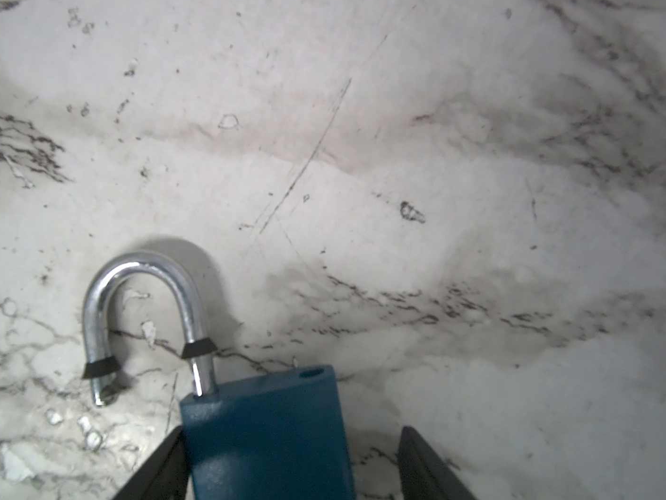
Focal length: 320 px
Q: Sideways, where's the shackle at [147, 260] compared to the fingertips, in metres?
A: 0.045 m left
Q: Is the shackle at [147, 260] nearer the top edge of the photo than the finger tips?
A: yes
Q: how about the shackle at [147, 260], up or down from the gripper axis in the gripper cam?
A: up
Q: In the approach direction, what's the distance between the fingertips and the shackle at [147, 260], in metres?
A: ~0.026 m
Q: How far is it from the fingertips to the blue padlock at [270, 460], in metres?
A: ~0.013 m
